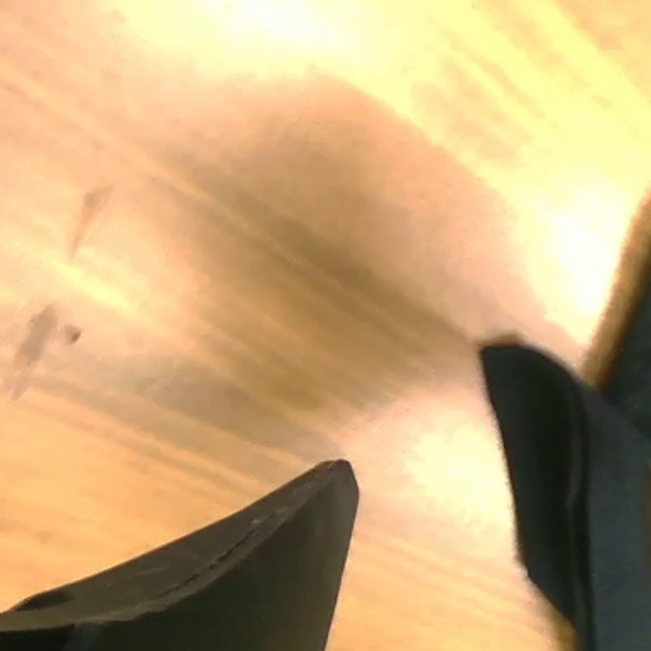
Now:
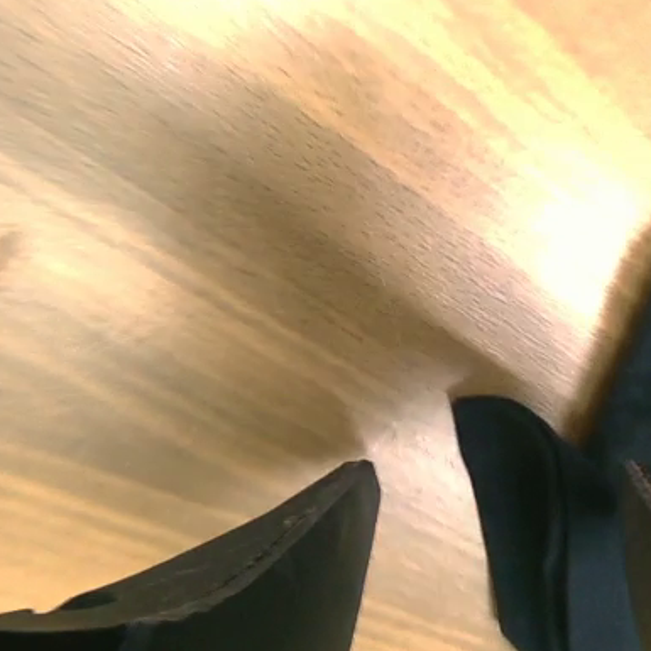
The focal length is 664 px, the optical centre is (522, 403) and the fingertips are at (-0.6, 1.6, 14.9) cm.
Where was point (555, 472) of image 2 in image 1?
[575, 415]
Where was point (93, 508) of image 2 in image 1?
[162, 443]
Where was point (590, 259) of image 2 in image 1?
[604, 216]
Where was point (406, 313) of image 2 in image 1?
[438, 266]
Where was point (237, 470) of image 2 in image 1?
[287, 412]
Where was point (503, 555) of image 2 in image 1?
[527, 499]
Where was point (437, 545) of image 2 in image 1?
[465, 486]
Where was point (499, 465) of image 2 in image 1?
[524, 412]
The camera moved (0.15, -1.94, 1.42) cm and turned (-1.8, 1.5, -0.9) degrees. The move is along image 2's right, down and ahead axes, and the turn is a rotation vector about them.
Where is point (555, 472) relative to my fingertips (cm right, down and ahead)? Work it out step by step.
Same point in image 1: (575, 415)
Lens distortion: small
Without the rotation = (575, 415) rotated by (1.8, -1.5, 0.9) degrees = (558, 395)
Shift in y = 395 - 472 = -77 px
Pixels from centre = 395 - 403 = -8 px
Depth = (focal length × move down - pixels from centre × move ahead) / shift = (664 × (-1.94) - (-8) × 1.42) / (-77) = (-1288.16 - (-11.36)) / (-77) = -1276.8 / (-77) = 16.6 cm
Right of the camera = (x - centre x) × depth / focal length = (555 - 522) × 16.6 / 664 = 0.8 cm
Down from the camera = (y - centre y) × depth / focal length = (472 - 403) × 16.6 / 664 = 1.7 cm
From the fingertips = (right, down, depth) - fingertips = (0.8, 1.7, 16.6) - (-0.6, 1.6, 14.9) = (1.4, 0.1, 1.7) cm
Between the fingers? maybe
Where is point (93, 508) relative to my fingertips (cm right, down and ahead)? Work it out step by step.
Same point in image 1: (162, 443)
Lens distortion: small
Without the rotation = (162, 443) rotated by (1.8, -1.5, 0.9) degrees = (139, 417)
Shift in y = 417 - 508 = -91 px
Pixels from centre = 417 - 403 = 14 px
Depth = (focal length × move down - pixels from centre × move ahead) / shift = (664 × (-1.94) - 14 × 1.42) / (-91) = (-1288.16 - 19.88) / (-91) = -1308.04 / (-91) = 14.4 cm
Right of the camera = (x - centre x) × depth / focal length = (93 - 522) × 14.4 / 664 = -9.3 cm
Down from the camera = (y - centre y) × depth / focal length = (508 - 403) × 14.4 / 664 = 2.3 cm
From the fingertips = (right, down, depth) - fingertips = (-9.3, 2.3, 14.4) - (-0.6, 1.6, 14.9) = (-8.7, 0.7, -0.5) cm
Between the fingers? no
